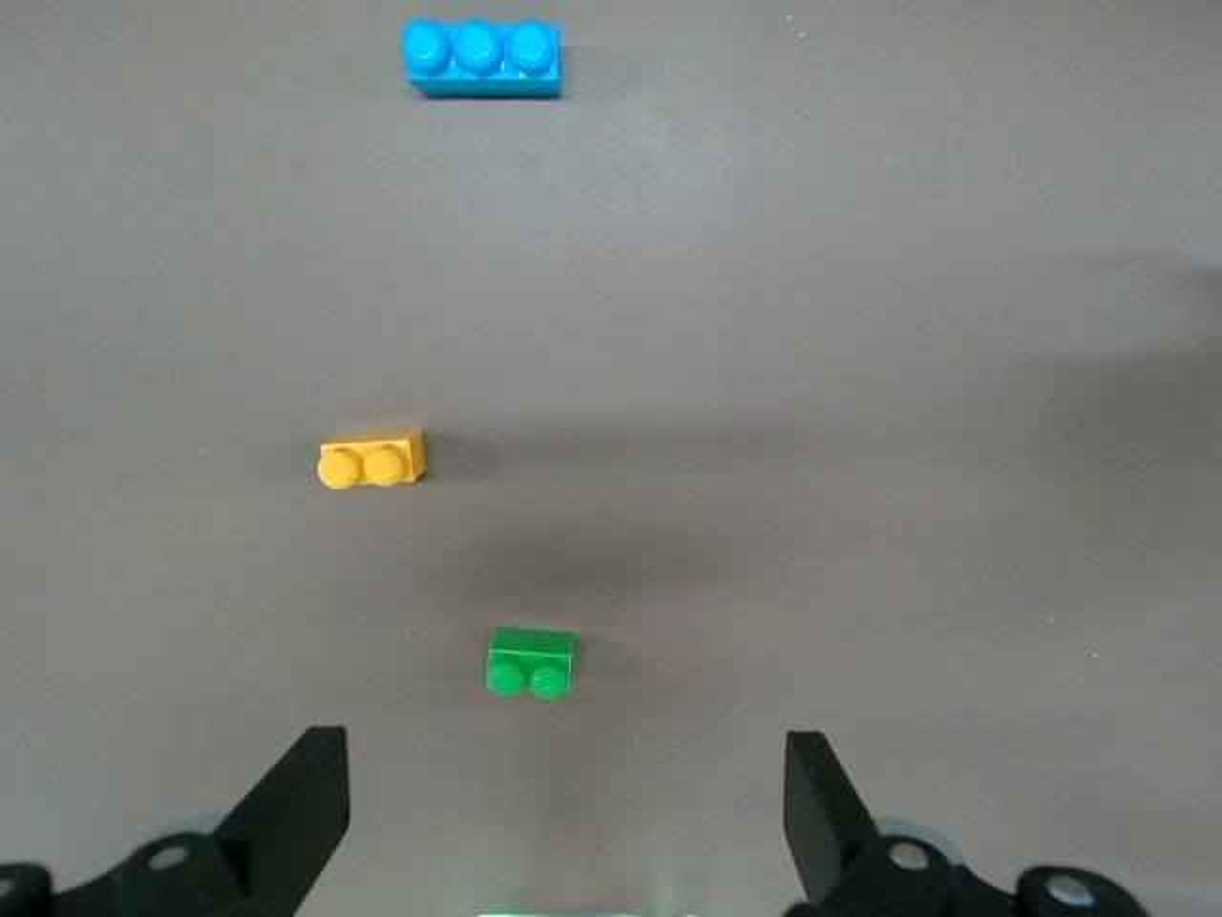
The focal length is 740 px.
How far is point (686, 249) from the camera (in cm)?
51.8
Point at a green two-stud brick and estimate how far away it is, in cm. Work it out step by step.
Position in the image: (524, 658)
Edges: (487, 659), (571, 666)
Size in pixels = sqrt((571 - 487)^2 + (666 - 659)^2) = 84 px
Physical size: about 6.3 cm
Depth = focal length * physical size / size in pixels = 740 * 6.3 / 84 = 55.5 cm
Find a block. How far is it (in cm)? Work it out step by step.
Position in the image: (478, 58)
Edges: (405, 59), (560, 59)
Size in pixels = 560 - 405 = 155 px
Physical size: about 9.3 cm
Depth = focal length * physical size / size in pixels = 740 * 9.3 / 155 = 44.4 cm
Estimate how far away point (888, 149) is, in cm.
50.4
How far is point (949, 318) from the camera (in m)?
0.535
